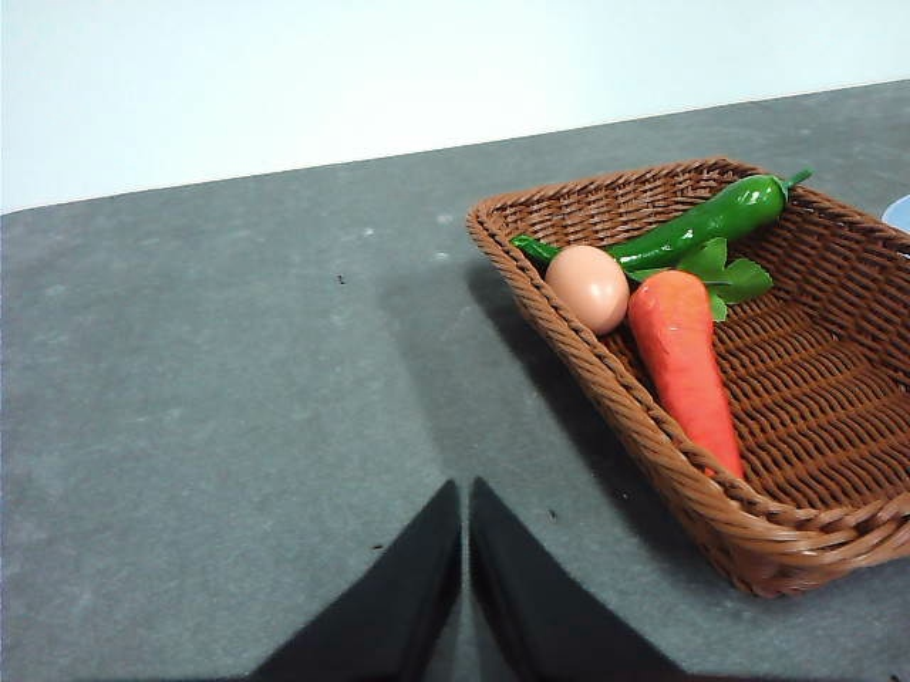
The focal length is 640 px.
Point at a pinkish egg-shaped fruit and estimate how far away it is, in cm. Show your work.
Pixel: (586, 286)
Edge pixels: (559, 252), (623, 316)
Size in the image = sqrt((623 - 559)^2 + (316 - 252)^2) = 91 px
True size ≈ 5.3 cm
Distance = focal length * true size / size in the image = 640 * 5.3 / 91 = 37.3 cm
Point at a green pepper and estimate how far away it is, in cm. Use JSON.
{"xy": [698, 226], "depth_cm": 39.4}
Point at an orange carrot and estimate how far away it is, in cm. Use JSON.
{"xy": [686, 355], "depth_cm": 29.2}
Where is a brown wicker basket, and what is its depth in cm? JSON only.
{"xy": [812, 412], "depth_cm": 30.2}
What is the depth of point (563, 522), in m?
0.28
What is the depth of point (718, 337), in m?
0.36
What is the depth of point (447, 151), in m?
0.72
